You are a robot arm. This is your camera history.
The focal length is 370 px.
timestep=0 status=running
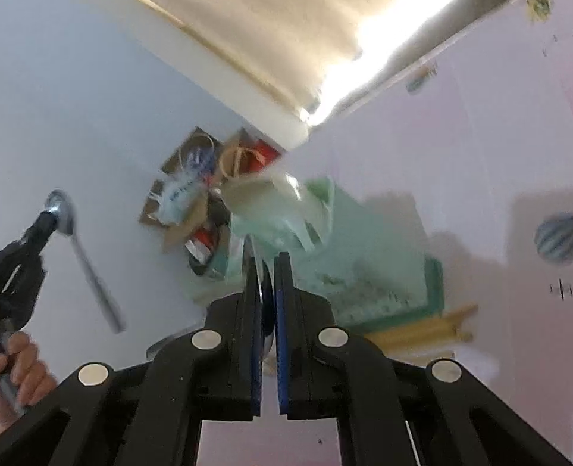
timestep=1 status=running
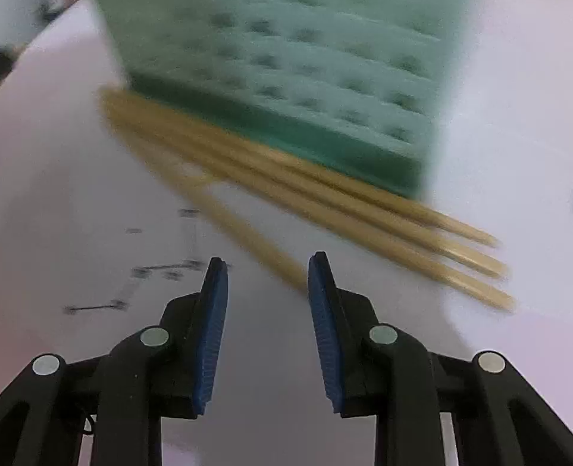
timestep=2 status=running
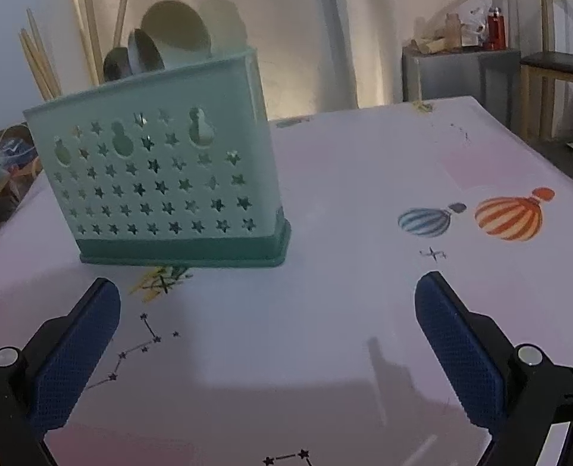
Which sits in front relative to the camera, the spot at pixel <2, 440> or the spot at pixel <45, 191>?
spot at pixel <2, 440>
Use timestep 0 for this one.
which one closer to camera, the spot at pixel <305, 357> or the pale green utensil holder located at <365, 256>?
spot at pixel <305, 357>
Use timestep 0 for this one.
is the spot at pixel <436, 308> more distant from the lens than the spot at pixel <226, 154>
no
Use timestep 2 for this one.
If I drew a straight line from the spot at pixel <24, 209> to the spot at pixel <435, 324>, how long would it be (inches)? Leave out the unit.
20.3
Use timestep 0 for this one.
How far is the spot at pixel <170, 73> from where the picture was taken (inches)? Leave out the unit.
53.5
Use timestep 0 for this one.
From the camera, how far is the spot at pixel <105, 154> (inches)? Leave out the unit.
67.3
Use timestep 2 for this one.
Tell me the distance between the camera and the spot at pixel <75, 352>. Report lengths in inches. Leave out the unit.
3.1
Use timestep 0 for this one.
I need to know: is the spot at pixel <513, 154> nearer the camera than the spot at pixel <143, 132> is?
yes
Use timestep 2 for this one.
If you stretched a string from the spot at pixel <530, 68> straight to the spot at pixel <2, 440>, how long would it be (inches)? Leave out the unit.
57.3
